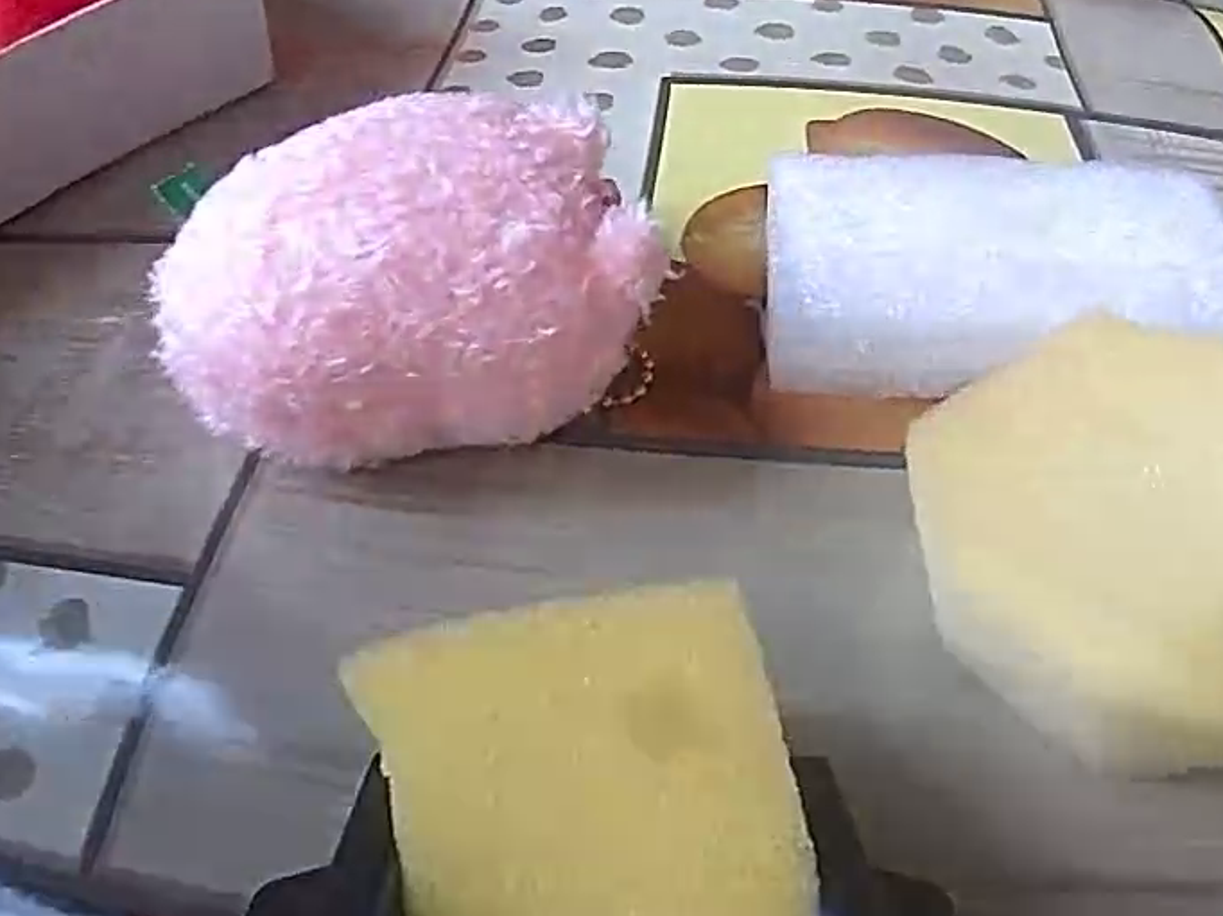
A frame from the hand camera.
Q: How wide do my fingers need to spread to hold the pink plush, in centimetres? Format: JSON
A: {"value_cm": 5.1}
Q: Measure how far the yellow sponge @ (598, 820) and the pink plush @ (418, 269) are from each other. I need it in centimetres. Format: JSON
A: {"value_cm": 7.8}
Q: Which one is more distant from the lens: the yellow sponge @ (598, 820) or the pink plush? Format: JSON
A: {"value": "pink plush"}
